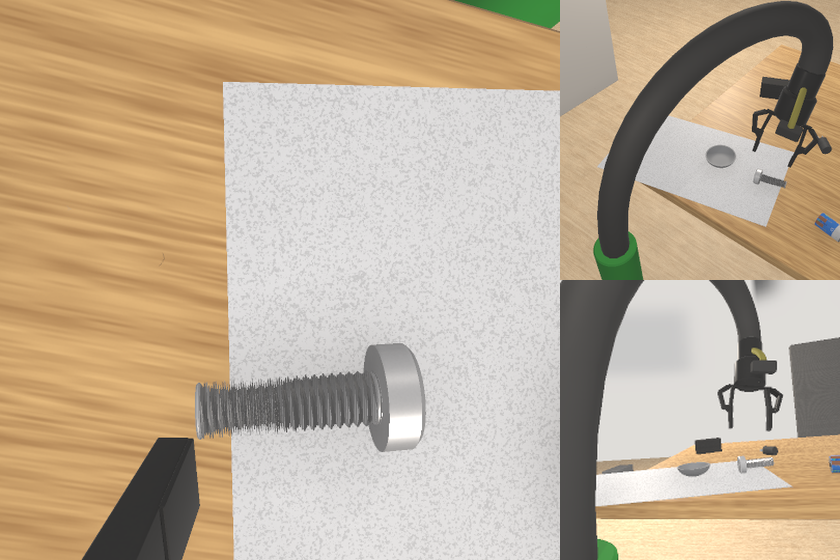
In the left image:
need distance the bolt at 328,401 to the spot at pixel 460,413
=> 0.07 m
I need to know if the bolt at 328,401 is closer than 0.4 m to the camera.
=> yes
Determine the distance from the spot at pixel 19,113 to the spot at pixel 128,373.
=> 0.10 m
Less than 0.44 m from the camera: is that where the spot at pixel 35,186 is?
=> yes
